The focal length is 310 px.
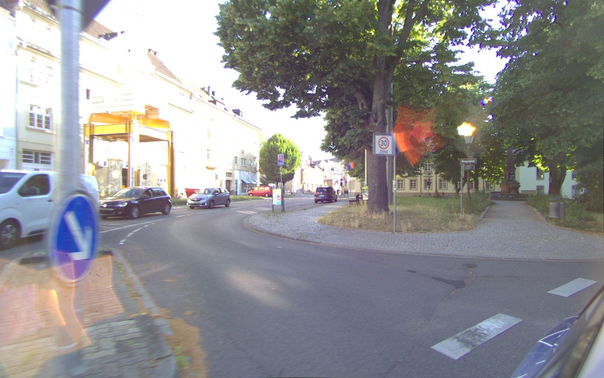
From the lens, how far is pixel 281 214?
15032 mm

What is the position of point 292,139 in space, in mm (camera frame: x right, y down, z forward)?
(-1255, -9434, 67099)

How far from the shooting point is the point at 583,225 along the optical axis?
1112cm

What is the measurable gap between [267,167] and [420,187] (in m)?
29.4

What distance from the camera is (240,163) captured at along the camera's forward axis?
61118mm

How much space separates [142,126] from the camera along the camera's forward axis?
26037 millimetres

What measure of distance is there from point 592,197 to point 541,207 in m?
3.18

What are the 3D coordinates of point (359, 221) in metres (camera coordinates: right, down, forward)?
(2.12, 1.20, 10.74)

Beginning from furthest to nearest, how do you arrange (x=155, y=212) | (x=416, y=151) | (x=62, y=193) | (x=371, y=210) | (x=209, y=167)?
(x=209, y=167) > (x=416, y=151) > (x=155, y=212) > (x=371, y=210) > (x=62, y=193)

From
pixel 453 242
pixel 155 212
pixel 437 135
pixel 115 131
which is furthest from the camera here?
pixel 437 135

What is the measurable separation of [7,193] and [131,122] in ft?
64.1

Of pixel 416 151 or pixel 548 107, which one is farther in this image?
pixel 416 151

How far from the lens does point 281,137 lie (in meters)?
62.3

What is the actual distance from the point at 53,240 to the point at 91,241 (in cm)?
129

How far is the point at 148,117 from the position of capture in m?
28.4

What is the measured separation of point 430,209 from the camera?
43.4 feet

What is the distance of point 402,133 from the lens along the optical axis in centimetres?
2061

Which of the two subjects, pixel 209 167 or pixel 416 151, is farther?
pixel 209 167

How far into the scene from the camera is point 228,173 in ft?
187

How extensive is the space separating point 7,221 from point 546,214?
18.6m

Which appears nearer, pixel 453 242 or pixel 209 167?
pixel 453 242

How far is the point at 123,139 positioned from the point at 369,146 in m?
26.4

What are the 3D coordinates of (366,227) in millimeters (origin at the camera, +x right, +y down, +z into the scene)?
(2254, 1328, 10315)
